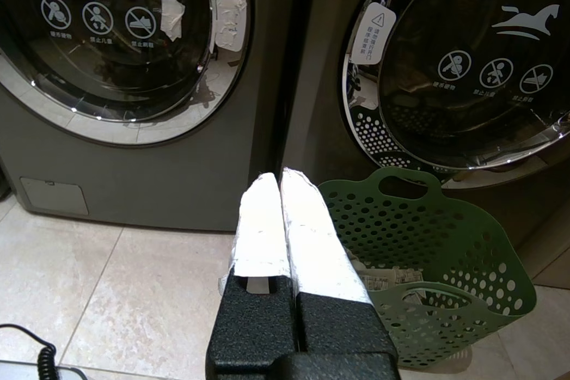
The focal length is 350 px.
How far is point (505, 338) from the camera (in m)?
0.896
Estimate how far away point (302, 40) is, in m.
0.655
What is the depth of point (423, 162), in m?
0.755
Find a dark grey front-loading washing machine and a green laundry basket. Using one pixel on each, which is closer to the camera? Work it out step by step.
Dark grey front-loading washing machine: at (121, 87), depth ≈ 73.2 cm
Green laundry basket: at (431, 234), depth ≈ 83.3 cm
Compare the depths: 73.2 < 83.3
Closer: dark grey front-loading washing machine
